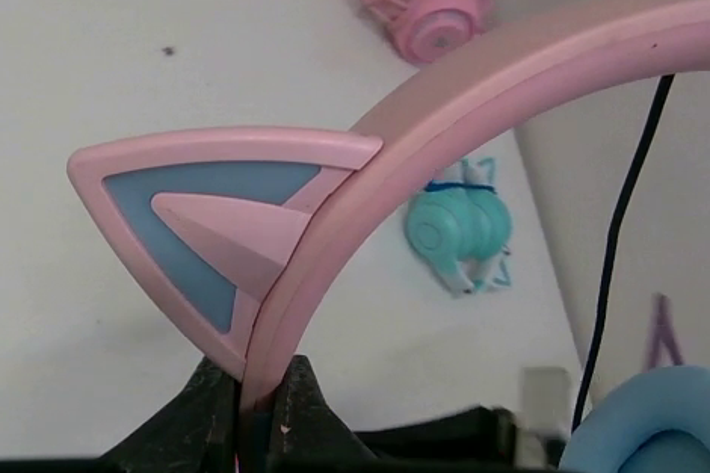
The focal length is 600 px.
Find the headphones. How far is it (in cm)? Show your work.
Location: (456, 221)
Edge pixels: (411, 245), (510, 214)
Size in pixels = sqrt((510 - 411)^2 + (245 - 214)^2) = 104 px
Actual size: about 12.4 cm
Distance from the camera = focal length * actual size / size in pixels = 600 * 12.4 / 104 = 71.5 cm
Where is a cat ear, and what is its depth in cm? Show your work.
Location: (204, 212)
Edge pixels: (118, 141), (294, 250)
Size in pixels = sqrt((294 - 118)^2 + (250 - 141)^2) = 207 px
Actual size: about 3.6 cm
Distance from the camera = focal length * actual size / size in pixels = 600 * 3.6 / 207 = 10.4 cm
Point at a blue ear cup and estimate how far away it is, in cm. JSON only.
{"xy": [677, 440], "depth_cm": 16.5}
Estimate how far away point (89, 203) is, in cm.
10.5
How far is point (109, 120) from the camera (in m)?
0.534
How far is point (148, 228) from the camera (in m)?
0.108
